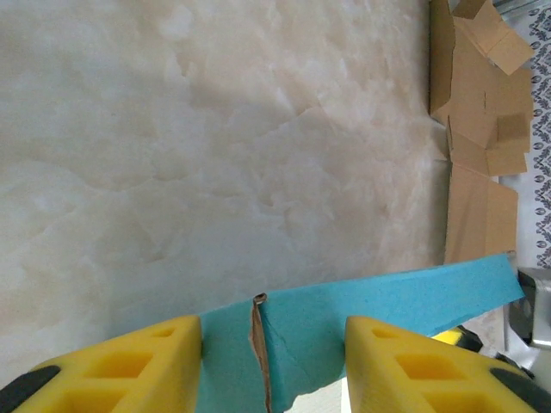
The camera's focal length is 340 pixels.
viewer distance to point (328, 132) = 28.4 cm.
point (107, 307) distance to camera = 16.9 cm.
depth of point (309, 40) = 27.1 cm.
real distance point (488, 317) to point (107, 307) = 59.1 cm.
camera proximity point (532, 82) vs point (151, 357) = Point (151, 357).
larger camera distance point (488, 317) or point (103, 289) = Point (488, 317).
direct distance point (532, 82)–point (309, 40) = 56.4 cm.
